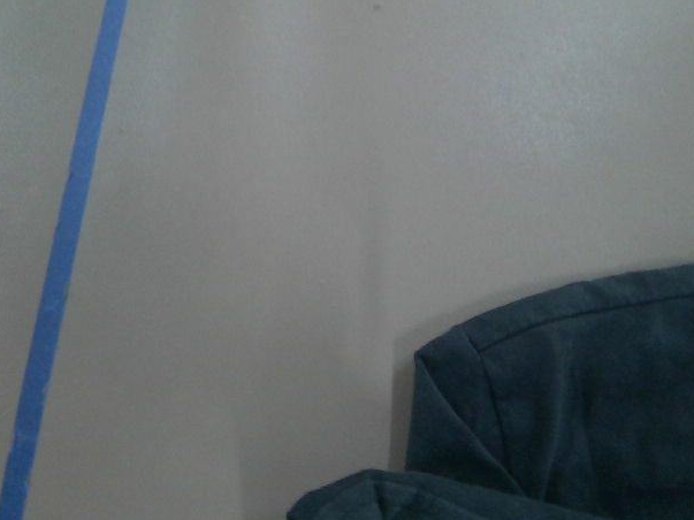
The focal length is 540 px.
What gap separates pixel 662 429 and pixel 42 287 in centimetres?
25.1

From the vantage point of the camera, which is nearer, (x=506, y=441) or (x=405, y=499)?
(x=405, y=499)

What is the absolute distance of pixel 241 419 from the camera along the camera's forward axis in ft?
0.67

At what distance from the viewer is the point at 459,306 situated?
219 mm

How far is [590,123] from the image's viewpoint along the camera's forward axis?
9.56 inches

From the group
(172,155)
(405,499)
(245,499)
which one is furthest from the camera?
(172,155)

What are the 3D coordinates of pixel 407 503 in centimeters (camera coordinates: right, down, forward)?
(2.0, 7.8, 17.1)

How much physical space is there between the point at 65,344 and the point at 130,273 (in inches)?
1.45

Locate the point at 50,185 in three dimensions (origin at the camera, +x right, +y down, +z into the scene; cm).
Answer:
(-12.5, -3.1, 22.4)

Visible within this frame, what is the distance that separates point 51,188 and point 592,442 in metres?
0.24

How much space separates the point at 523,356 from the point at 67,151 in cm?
20.7

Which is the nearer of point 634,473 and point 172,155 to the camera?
point 634,473

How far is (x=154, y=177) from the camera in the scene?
227 millimetres

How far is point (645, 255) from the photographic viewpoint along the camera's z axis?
0.751 ft

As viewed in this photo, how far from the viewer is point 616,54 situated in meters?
0.25

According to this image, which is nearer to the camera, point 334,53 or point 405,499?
point 405,499

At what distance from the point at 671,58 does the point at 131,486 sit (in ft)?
0.98

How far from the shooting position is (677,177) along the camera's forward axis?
23.8cm

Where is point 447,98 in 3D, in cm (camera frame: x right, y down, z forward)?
(4.5, -7.3, 24.2)

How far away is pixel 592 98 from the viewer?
24.6cm

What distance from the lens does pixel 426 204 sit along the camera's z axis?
9.03 inches

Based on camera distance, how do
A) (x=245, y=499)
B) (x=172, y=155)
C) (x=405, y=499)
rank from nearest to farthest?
(x=405, y=499), (x=245, y=499), (x=172, y=155)
